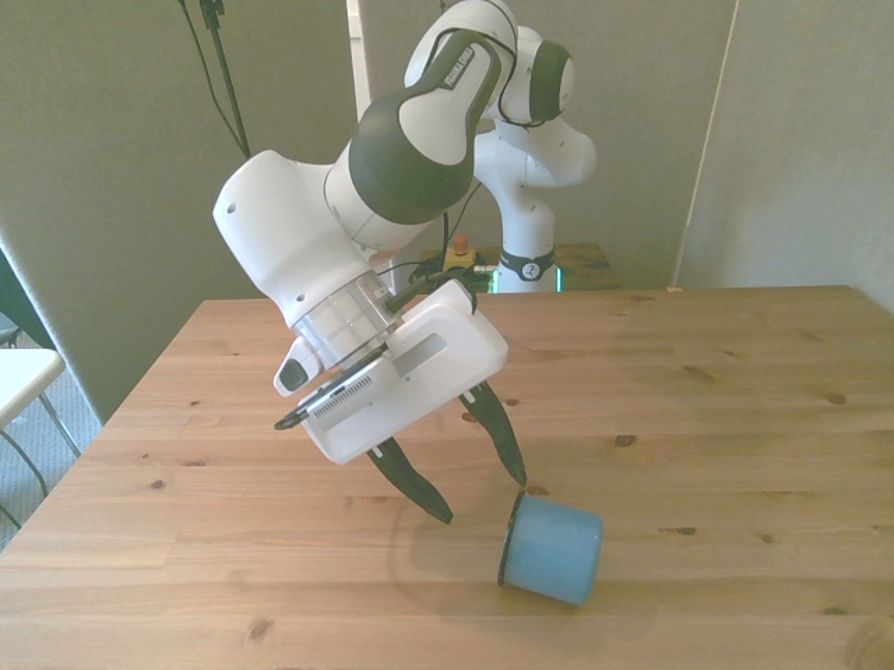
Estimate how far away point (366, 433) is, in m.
0.482
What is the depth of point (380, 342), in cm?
44.7
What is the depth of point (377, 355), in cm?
44.4
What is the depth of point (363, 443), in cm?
48.7
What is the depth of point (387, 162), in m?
0.407
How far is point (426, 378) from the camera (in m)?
0.446
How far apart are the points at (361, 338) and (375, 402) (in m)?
0.067
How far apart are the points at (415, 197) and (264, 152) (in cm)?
12.9
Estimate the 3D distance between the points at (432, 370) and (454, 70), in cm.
26.8
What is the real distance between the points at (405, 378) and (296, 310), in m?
0.102
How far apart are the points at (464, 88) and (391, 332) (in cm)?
22.9
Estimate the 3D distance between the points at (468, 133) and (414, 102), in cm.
5.4
